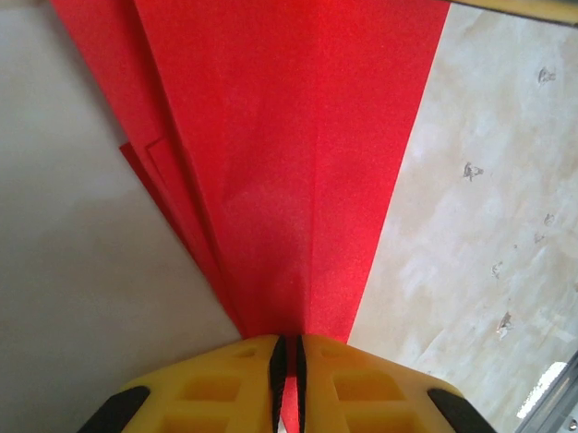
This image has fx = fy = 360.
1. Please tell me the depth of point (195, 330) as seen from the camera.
7.8 centimetres
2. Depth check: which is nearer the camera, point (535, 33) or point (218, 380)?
Point (218, 380)
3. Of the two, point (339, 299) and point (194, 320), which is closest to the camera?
Point (194, 320)
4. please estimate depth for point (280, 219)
8.1 centimetres
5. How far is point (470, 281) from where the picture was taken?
14.5 centimetres
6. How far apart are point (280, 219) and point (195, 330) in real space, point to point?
3.0 centimetres
